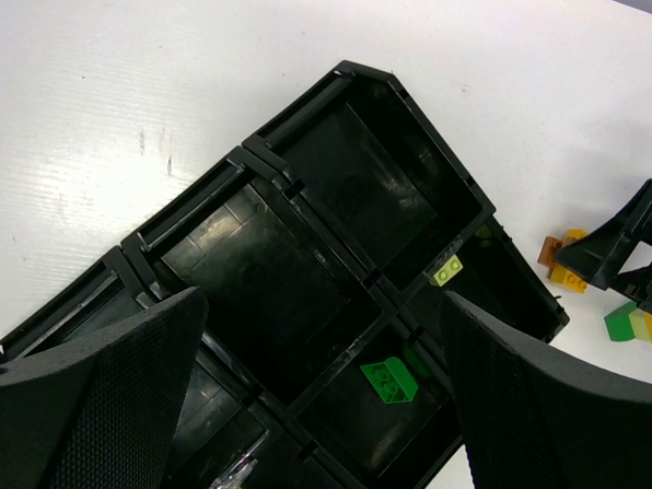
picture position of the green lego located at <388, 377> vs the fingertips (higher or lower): lower
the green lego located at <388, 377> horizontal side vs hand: right
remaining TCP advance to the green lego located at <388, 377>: 7.7 cm
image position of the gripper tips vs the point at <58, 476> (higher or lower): higher
